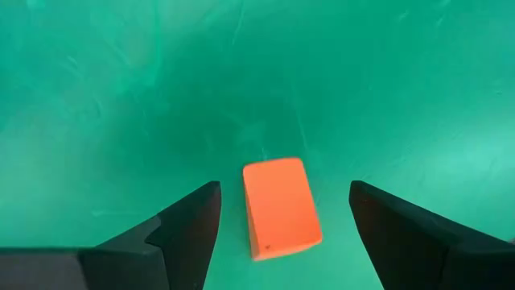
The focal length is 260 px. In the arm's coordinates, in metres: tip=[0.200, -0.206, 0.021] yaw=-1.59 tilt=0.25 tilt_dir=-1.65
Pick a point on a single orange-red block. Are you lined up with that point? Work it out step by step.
Single orange-red block: at (282, 209)
Spot straight below the gripper: (283, 193)
Error right in the image ≈ -0.007 m
Error up in the image ≈ 0.006 m (measured in the arm's xy plane; from this camera angle, the point appears below the landing spot)
Image right, in the arm's axes = (cos(yaw), sin(yaw)) = (cos(-1.59), sin(-1.59)) = (-0.019, -1.000)
Image up, in the arm's axes = (-sin(yaw), cos(yaw)) = (1.000, -0.019)
Move = error right × image right + error up × image up = -0.007 × (-0.019, -1.000) + 0.006 × (1.000, -0.019) = (0.006, 0.007) m
Goal = tip + move = (0.200, -0.206) + (0.006, 0.007) = (0.206, -0.199) m
Length of the move = √(0.006² + 0.007²) = 0.009 m
Lined up (within 0.02 m)? 0.009 < 0.02, so yes
